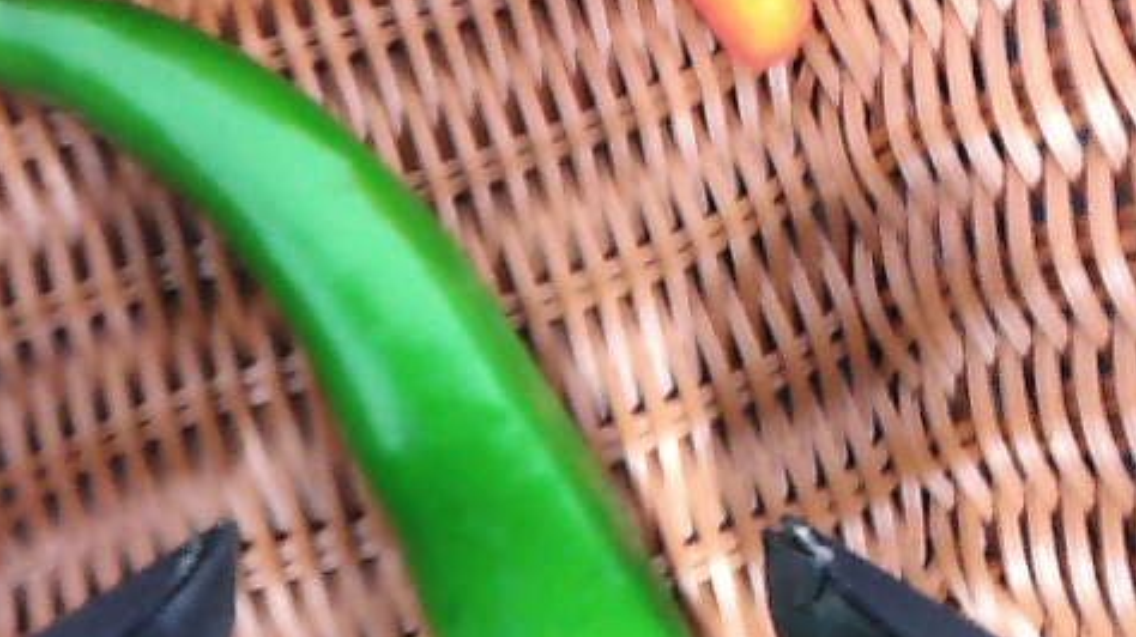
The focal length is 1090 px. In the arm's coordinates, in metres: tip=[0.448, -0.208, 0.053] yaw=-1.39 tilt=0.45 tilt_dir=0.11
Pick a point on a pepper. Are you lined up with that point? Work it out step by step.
Pepper: at (442, 410)
Spot straight below the gripper: (504, 556)
Gap right in the image ≈ -0.008 m
Gap up in the image ≈ 0.019 m
Image right, in the arm's axes = (cos(yaw), sin(yaw)) = (cos(-1.39), sin(-1.39)) = (0.180, -0.984)
Image up, in the arm's axes = (-sin(yaw), cos(yaw)) = (0.984, 0.180)
Move = gap right × image right + gap up × image up = -0.008 × (0.180, -0.984) + 0.019 × (0.984, 0.180) = (0.017, 0.011) m
Target = tip + move = (0.448, -0.208) + (0.017, 0.011) = (0.465, -0.197) m
Length of the move = √(0.017² + 0.011²) = 0.02025 m
Lined up (within 0.02 m)? 0.02025 ≥ 0.02, so no
